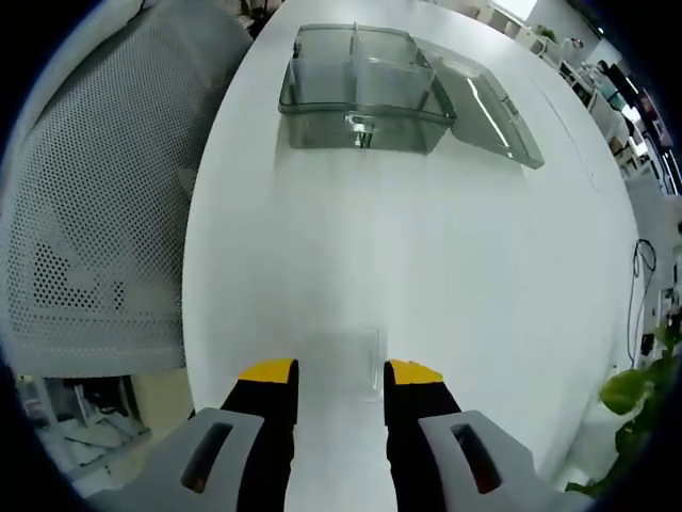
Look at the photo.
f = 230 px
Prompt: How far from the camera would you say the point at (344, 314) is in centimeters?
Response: 13.4

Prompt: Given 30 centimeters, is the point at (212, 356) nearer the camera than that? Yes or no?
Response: Yes.

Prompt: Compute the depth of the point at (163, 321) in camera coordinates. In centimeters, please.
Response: 11.7

